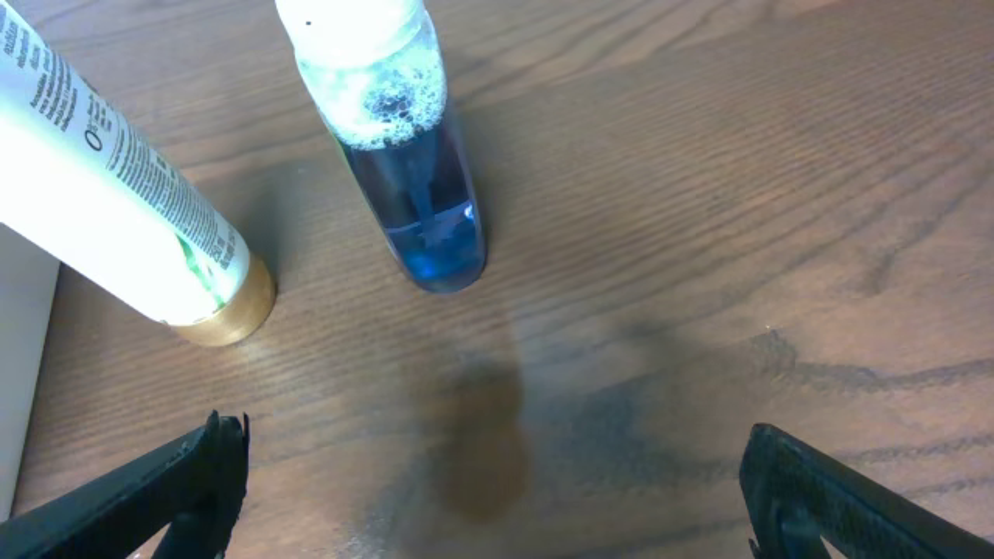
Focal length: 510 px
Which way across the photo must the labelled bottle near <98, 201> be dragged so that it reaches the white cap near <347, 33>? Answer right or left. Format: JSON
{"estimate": "right"}
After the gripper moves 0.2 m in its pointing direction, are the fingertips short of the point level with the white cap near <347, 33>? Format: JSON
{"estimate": false}
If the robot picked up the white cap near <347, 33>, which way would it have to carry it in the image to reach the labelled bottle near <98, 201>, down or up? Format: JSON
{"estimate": "down"}
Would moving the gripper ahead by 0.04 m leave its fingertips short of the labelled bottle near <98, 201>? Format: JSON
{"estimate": true}
